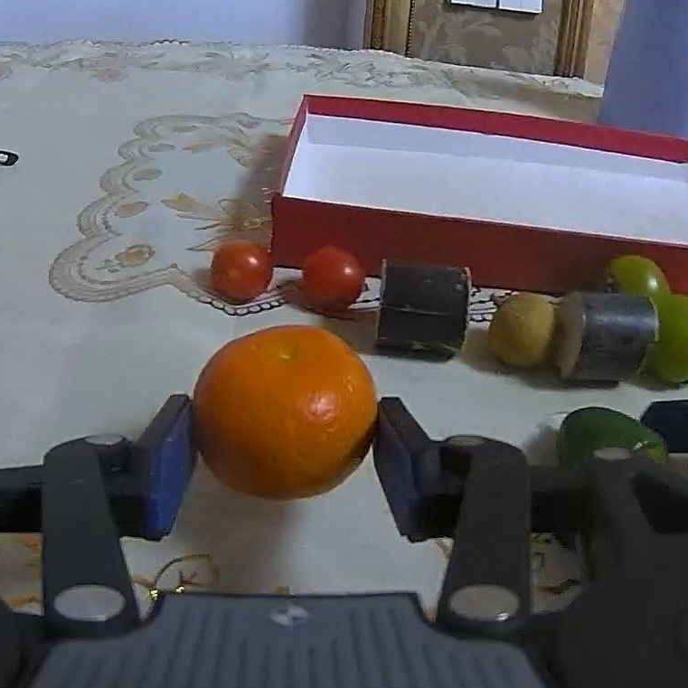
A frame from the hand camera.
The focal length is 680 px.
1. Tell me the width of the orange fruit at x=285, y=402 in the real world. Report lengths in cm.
3.8 cm
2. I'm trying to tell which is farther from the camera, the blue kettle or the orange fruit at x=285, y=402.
The blue kettle
